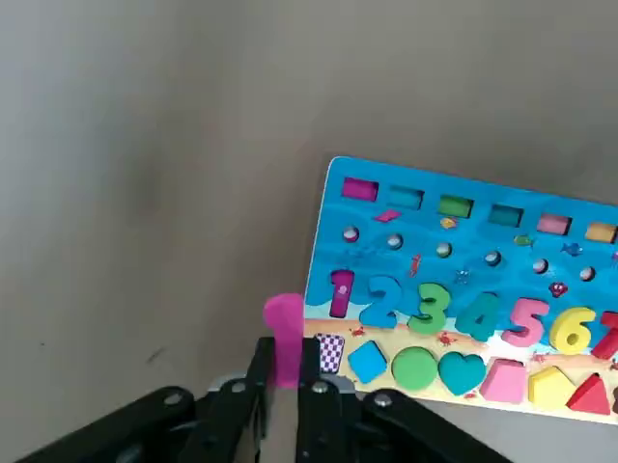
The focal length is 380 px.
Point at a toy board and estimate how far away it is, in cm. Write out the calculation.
Position in the image: (466, 291)
Endpoints: (455, 403), (484, 183)
Apparent size = √((484 - 455)² + (403 - 183)²) = 222 px
Physical size ≈ 17.3 cm
Depth = focal length · physical size / apparent size = 380 · 17.3 / 222 = 29.6 cm
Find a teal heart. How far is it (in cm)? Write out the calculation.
Position in the image: (462, 373)
Endpoints: (443, 379), (482, 360)
Apparent size = √((482 - 443)² + (379 - 360)²) = 43 px
Physical size ≈ 3.4 cm
Depth = focal length · physical size / apparent size = 380 · 3.4 / 43 = 30.0 cm
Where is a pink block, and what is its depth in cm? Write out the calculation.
Position in the image: (503, 385)
Endpoints: (486, 377), (525, 384)
Apparent size = √((525 - 486)² + (384 - 377)²) = 40 px
Physical size ≈ 3.2 cm
Depth = focal length · physical size / apparent size = 380 · 3.2 / 40 = 30.4 cm
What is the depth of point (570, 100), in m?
0.25
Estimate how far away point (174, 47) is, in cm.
23.9
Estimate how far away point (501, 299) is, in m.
0.28
